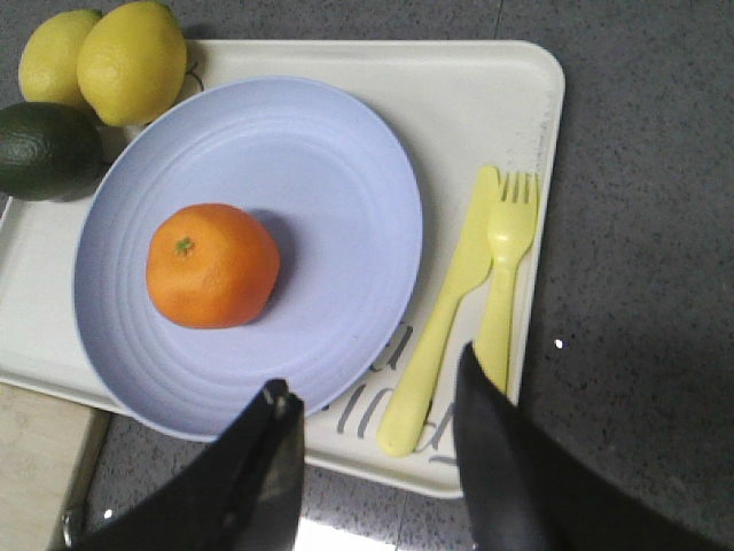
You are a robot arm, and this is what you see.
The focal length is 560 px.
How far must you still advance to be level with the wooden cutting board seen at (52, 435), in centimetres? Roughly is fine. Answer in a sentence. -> Moving straight along its axis, the tool tip reaches the level of the wooden cutting board seen at (52, 435) after 18cm.
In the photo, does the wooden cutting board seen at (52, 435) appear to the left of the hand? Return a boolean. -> True
